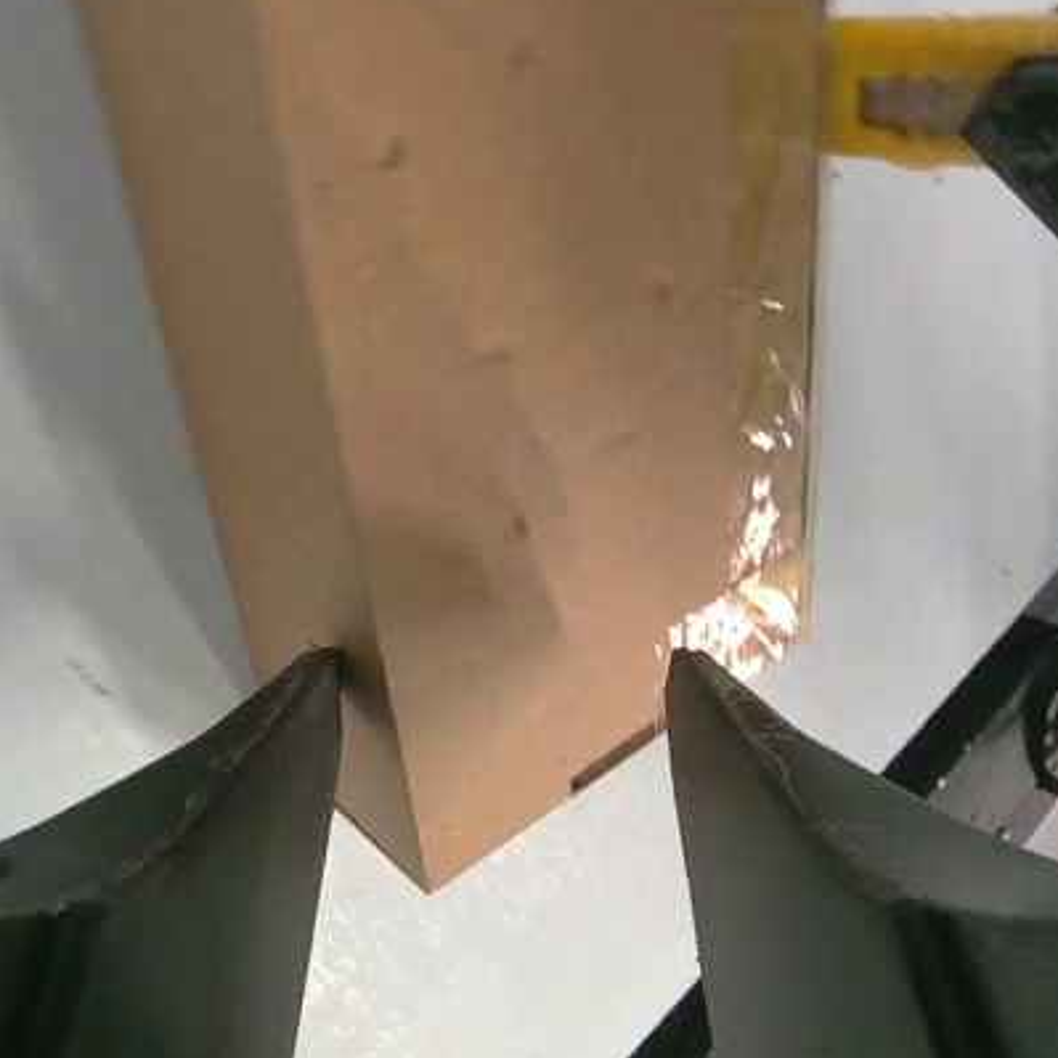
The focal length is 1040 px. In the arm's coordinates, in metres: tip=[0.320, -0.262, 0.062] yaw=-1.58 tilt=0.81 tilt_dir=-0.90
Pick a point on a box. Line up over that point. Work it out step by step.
Box: at (478, 226)
Going straight down, the gripper lands at: (500, 652)
Gap right in the picture ≈ -0.005 m
Gap up in the picture ≈ 0.060 m
Picture right, in the arm's axes = (cos(yaw), sin(yaw)) = (cos(-1.58), sin(-1.58)) = (-0.009, -1.000)
Picture up, in the arm's axes = (-sin(yaw), cos(yaw)) = (1.000, -0.009)
Move = gap right × picture right + gap up × picture up = -0.005 × (-0.009, -1.000) + 0.060 × (1.000, -0.009) = (0.060, 0.004) m
New position = tip + move = (0.320, -0.262) + (0.060, 0.004) = (0.380, -0.258) m
Distance to move = √(0.060² + 0.004²) = 0.060 m
Lined up before moving (within 0.02 m)? 0.060 ≥ 0.02, so no
